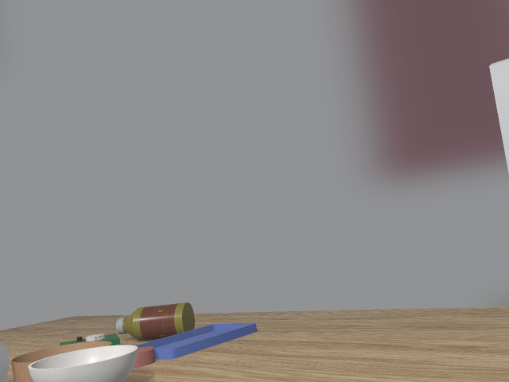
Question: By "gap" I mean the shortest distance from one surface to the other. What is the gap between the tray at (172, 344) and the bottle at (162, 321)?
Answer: approx. 0.007 m

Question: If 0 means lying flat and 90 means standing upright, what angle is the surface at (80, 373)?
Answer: approx. 74 degrees

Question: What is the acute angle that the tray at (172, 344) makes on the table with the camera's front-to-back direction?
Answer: approx. 37 degrees

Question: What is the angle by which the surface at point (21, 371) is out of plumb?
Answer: approx. 5 degrees

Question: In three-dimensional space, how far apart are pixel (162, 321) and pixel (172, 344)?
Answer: approx. 0.068 m

